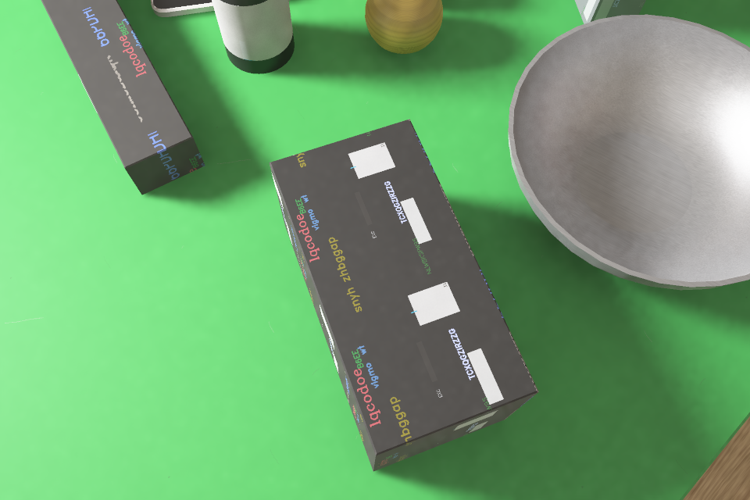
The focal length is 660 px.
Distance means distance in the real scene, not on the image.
What's the spatial distance between pixel (548, 133) and pixel (404, 404)? Answer: I'd say 23.8 cm.
Answer this for the image: the bowl at (640, 148) closer to the camera than pixel (404, 404)? Answer: no
The box at (398, 294) from the bowl at (640, 148), distance? Answer: About 23.8 cm.
Depth to pixel (152, 126), please. Answer: About 43.0 cm from the camera.
I'd like the distance from the camera to the box at (398, 294). Answer: Around 33.7 cm.
